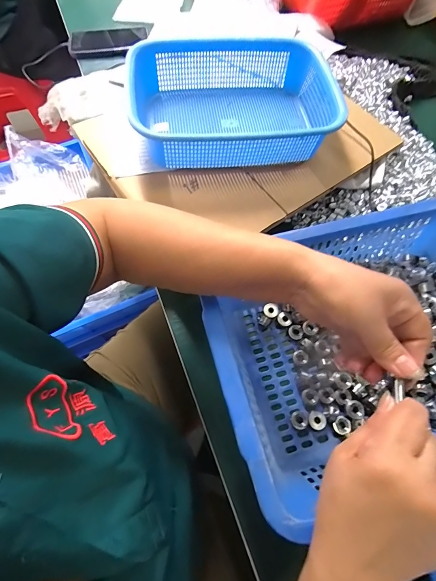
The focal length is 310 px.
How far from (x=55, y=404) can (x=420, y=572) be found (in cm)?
25.6

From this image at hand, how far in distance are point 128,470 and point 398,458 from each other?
180mm

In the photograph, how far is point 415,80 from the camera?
579 mm

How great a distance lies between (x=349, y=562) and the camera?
0.640 feet

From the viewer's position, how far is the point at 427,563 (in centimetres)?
19.7

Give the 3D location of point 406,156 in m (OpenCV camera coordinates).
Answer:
(0.311, -0.222, 0.506)

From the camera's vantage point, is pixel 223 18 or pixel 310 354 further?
pixel 223 18

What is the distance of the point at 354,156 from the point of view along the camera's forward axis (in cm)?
45.2

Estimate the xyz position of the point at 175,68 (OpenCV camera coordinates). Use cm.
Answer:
(-6.6, -34.8, 47.7)

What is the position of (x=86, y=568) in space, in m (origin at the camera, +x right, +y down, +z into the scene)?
(-0.068, 0.144, 0.168)

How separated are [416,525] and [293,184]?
0.39 metres

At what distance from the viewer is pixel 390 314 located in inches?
10.03

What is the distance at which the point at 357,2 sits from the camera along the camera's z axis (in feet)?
1.98

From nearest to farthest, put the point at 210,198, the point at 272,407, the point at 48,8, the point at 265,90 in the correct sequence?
the point at 272,407 < the point at 210,198 < the point at 265,90 < the point at 48,8

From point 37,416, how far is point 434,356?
0.40m

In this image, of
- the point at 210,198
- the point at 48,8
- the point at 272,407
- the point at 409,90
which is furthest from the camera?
the point at 48,8

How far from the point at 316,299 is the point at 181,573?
23.4 centimetres

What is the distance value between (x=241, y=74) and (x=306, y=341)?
432 mm

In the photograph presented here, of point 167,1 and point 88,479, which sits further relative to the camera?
point 167,1

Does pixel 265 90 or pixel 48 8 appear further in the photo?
pixel 48 8

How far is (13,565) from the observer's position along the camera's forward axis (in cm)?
14.2

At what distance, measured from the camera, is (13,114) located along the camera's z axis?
152.2 centimetres

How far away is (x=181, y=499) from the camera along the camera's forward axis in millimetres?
310
